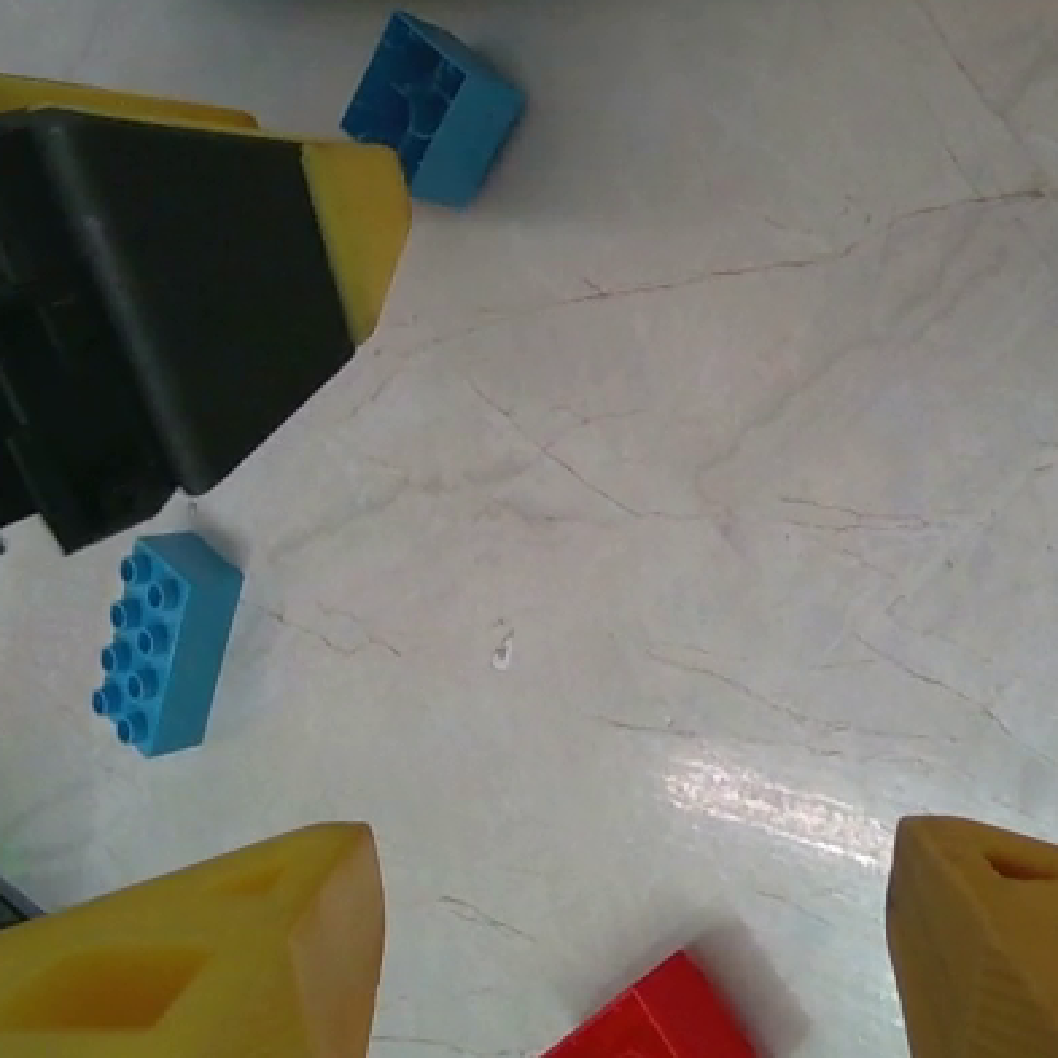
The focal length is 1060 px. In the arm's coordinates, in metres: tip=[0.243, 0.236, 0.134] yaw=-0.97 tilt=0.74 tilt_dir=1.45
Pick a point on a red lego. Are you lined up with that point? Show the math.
Red lego: pixel (660, 1056)
Where the gripper would land if lowered vertically: (1009, 670)
Gap right in the image ≈ -0.066 m
Gap up in the image ≈ -0.084 m
Image right, in the arm's axes = (cos(yaw), sin(yaw)) = (cos(-0.97), sin(-0.97)) = (0.565, -0.825)
Image up, in the arm's axes = (-sin(yaw), cos(yaw)) = (0.825, 0.565)
Move = gap right · image right + gap up · image up = -0.066 · (0.565, -0.825) + (-0.084) · (0.825, 0.565) = (-0.107, 0.007) m
New position = tip + move = (0.243, 0.236) + (-0.107, 0.007) = (0.136, 0.243) m
Length of the move = √((-0.107)² + 0.007²) = 0.107 m
Lined up (within 0.02 m)? 0.107 ≥ 0.02, so no
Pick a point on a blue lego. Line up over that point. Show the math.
Blue lego: pixel (432, 100)
Where the gripper would land if lowered vertically: (1009, 670)
Gap right in the image ≈ -0.128 m
Gap up in the image ≈ 0.128 m
Image right, in the arm's axes = (cos(yaw), sin(yaw)) = (cos(-0.97), sin(-0.97)) = (0.565, -0.825)
Image up, in the arm's axes = (-sin(yaw), cos(yaw)) = (0.825, 0.565)
Move = gap right · image right + gap up · image up = -0.128 · (0.565, -0.825) + 0.128 · (0.825, 0.565) = (0.033, 0.178) m
New position = tip + move = (0.243, 0.236) + (0.033, 0.178) = (0.276, 0.414) m
Length of the move = √(0.033² + 0.178²) = 0.181 m
Lined up already (within 0.02 m)? 0.181 ≥ 0.02, so no
